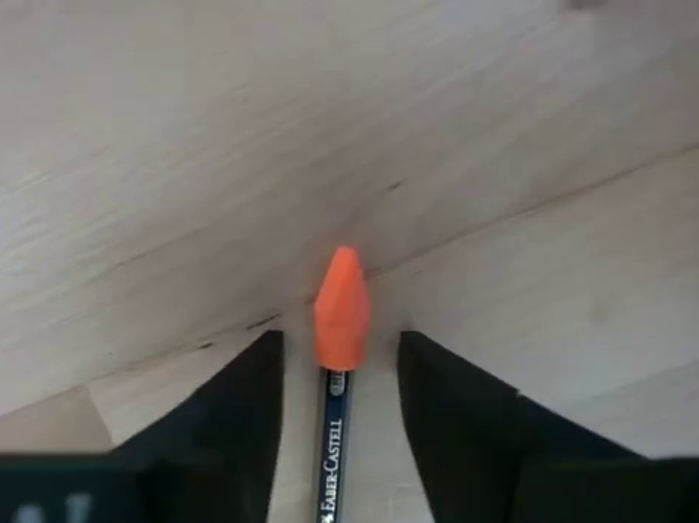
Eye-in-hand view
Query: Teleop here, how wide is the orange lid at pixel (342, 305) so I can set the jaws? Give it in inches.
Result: 0.5 inches.
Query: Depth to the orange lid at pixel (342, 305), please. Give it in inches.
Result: 4.1 inches.
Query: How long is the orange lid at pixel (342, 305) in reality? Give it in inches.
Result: 1.1 inches.
